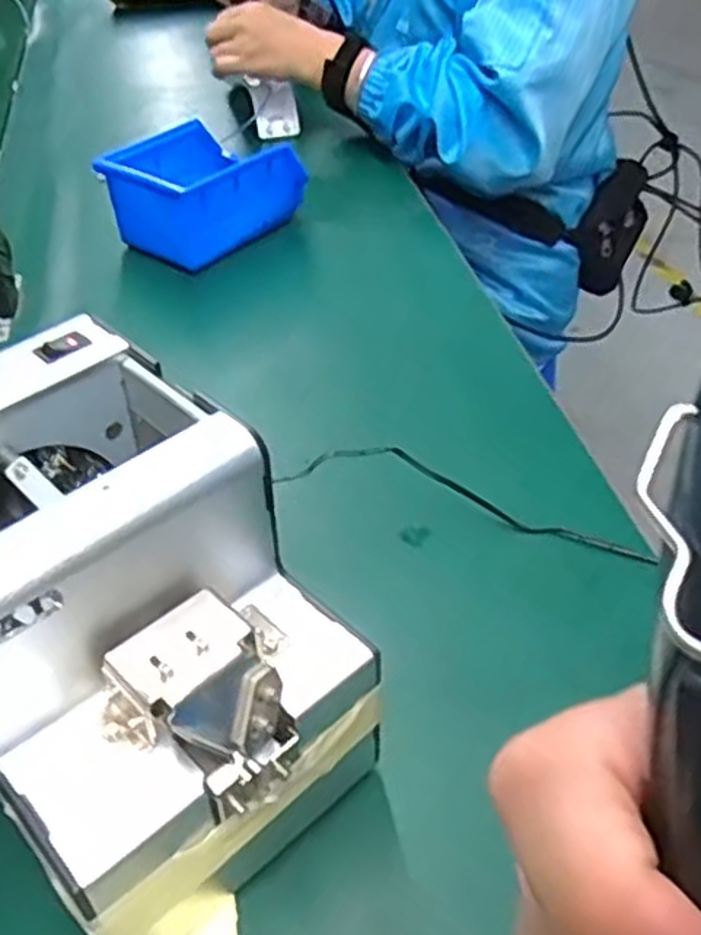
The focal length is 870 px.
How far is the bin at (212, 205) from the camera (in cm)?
71.3
